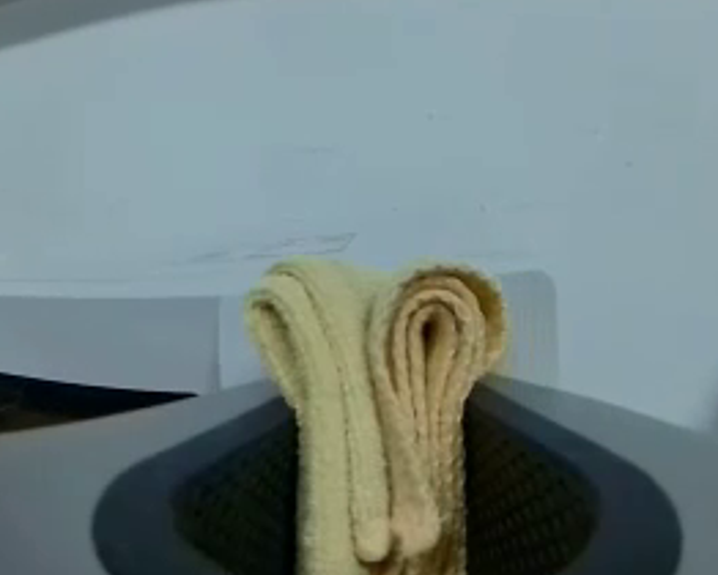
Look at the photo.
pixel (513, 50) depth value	0.481 metres.
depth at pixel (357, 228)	0.557 metres.
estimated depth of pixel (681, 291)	0.527 metres.
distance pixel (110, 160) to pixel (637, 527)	0.717 metres.
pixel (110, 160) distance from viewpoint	0.581 metres.
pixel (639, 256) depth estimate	0.523 metres.
